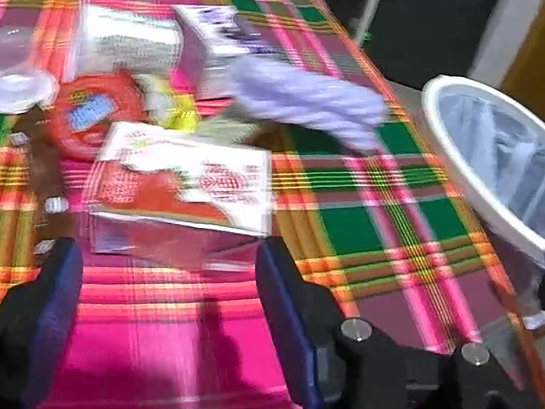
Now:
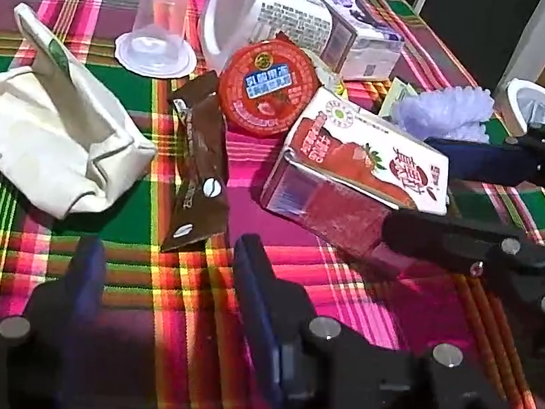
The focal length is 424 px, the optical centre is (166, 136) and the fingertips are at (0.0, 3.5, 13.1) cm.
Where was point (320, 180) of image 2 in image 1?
[118, 220]
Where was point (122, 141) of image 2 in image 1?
out of view
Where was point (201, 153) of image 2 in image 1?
[39, 179]
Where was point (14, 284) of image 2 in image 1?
out of view
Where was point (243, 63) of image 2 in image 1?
[63, 99]
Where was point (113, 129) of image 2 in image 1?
out of view
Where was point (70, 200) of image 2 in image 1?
out of view
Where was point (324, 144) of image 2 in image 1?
[123, 182]
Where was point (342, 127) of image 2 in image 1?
[143, 156]
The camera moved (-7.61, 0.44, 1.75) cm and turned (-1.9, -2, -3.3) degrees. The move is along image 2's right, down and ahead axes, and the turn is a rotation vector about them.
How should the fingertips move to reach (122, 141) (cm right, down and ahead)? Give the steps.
In image 1: out of view, so can't triangulate
Estimated depth: about 13.0 cm
Right of the camera = (x - centre x) * depth / focal length = (122 - 166) * 13.0 / 424 = -1.3 cm
Down from the camera = (y - centre y) * depth / focal length = (141 - 136) * 13.0 / 424 = 0.2 cm
From the fingertips = (right, down, depth) - fingertips = (-1.3, 0.2, 13.0) - (0.0, 3.5, 13.1) = (-1.3, -3.3, -0.1) cm
Is that point where the fingertips would close? no
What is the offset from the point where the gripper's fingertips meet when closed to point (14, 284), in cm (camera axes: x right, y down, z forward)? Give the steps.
In image 1: out of view, so can't triangulate
Estimated depth: about 12.8 cm
Right of the camera: about -5.0 cm
Down from the camera: about 4.9 cm
From the fingertips = (right, down, depth) - fingertips = (-5.0, 4.9, 12.8) - (0.0, 3.5, 13.1) = (-5.0, 1.4, -0.3) cm
Is that point where the fingertips would close? no
